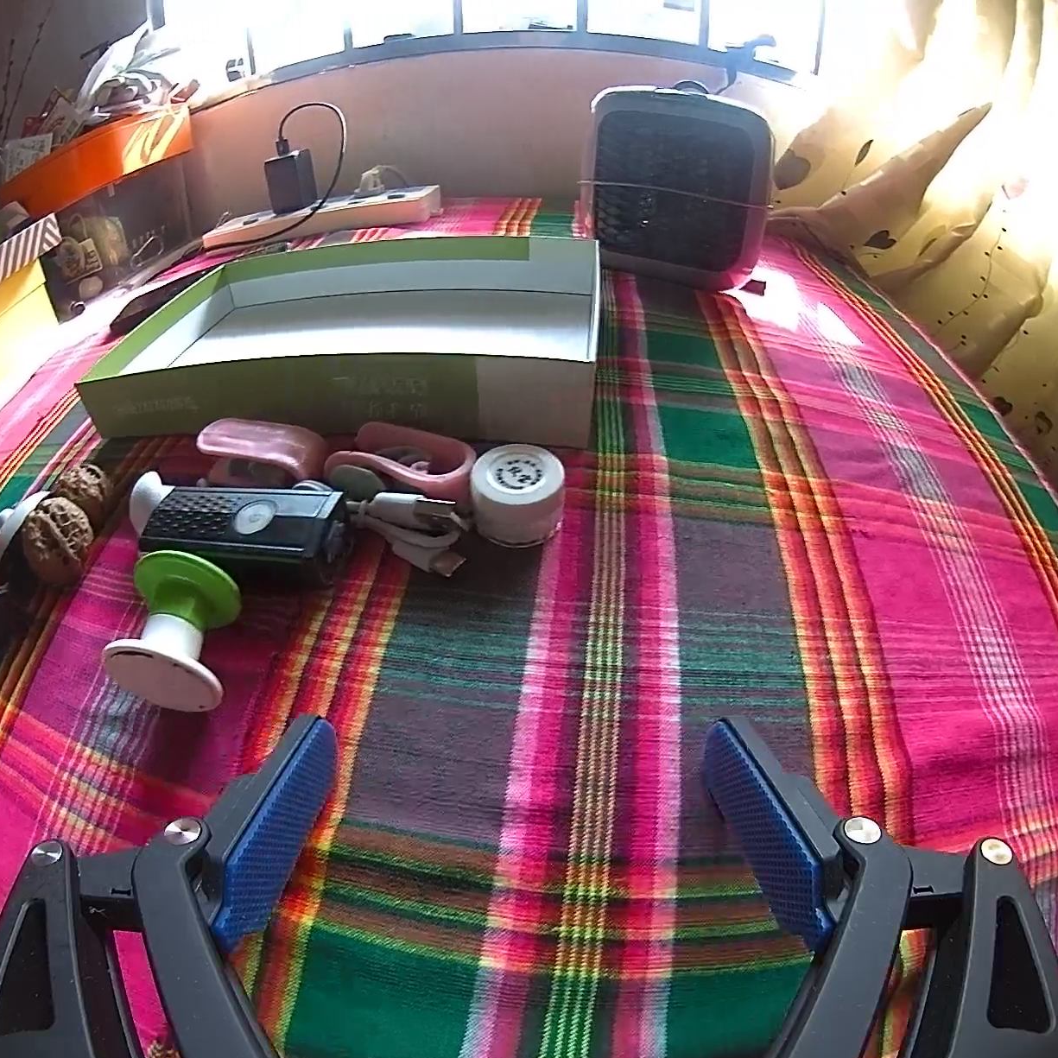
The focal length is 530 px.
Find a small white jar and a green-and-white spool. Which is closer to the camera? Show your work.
Small white jar: pixel (518, 495), depth ~ 14.3 cm
Green-and-white spool: pixel (180, 627), depth ~ 11.2 cm
Depths: 11.2 < 14.3
Answer: green-and-white spool
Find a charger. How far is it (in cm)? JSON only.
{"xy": [291, 183], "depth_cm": 38.7}
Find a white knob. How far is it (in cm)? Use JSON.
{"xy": [146, 503], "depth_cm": 14.4}
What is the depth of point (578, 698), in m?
0.13
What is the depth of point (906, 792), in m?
0.10
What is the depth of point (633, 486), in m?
0.17
